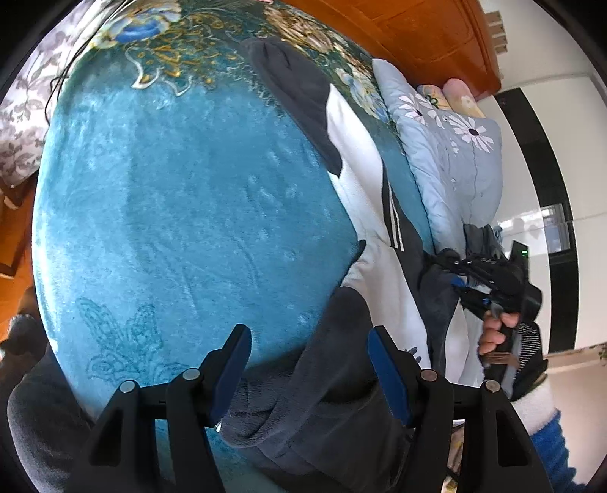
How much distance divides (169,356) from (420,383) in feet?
0.510

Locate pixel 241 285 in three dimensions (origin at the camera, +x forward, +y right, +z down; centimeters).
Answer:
(18.4, -5.2, 1.9)

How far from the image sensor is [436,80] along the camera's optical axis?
724 millimetres

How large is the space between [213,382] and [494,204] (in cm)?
129.9

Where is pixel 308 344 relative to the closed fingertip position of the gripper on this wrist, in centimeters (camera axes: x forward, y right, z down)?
(6.6, 0.3, 3.8)

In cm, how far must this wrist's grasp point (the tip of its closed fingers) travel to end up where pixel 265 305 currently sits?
7.2

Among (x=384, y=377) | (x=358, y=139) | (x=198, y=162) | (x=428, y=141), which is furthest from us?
(x=428, y=141)

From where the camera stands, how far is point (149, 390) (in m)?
0.063

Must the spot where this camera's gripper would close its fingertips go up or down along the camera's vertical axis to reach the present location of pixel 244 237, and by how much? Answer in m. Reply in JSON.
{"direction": "up", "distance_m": 0.055}

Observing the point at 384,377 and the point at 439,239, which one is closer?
the point at 384,377

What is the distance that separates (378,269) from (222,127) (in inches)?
9.23

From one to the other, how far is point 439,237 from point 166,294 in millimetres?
542

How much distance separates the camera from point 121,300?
0.121 meters

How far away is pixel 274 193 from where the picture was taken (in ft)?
0.721

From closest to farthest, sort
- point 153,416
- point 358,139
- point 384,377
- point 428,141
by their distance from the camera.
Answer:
point 153,416 → point 384,377 → point 358,139 → point 428,141

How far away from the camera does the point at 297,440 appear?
0.169 metres

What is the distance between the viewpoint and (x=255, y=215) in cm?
20.2

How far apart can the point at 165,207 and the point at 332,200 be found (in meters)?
0.190

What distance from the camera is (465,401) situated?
0.060 metres

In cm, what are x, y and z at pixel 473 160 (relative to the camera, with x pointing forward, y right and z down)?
(71.2, 69.6, -42.0)

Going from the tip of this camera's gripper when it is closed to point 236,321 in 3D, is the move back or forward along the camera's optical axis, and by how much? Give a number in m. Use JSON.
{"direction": "forward", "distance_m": 0.044}

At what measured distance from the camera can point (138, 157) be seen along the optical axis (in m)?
0.136

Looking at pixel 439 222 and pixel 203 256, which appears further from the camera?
pixel 439 222

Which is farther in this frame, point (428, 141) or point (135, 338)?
point (428, 141)

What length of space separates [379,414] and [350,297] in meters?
0.159

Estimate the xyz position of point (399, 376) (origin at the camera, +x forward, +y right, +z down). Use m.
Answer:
(0.075, 0.035, 0.043)

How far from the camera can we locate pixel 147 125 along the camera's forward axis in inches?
5.53
